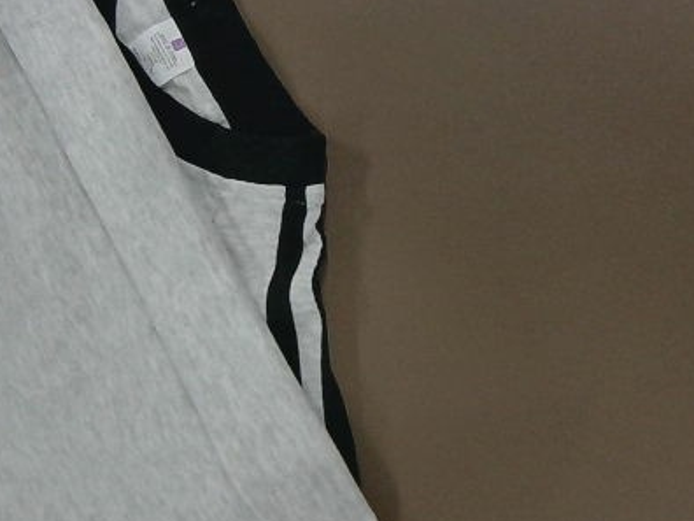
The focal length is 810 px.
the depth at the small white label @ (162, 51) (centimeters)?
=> Roughly 35.8 centimeters.
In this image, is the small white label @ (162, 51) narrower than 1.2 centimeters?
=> no
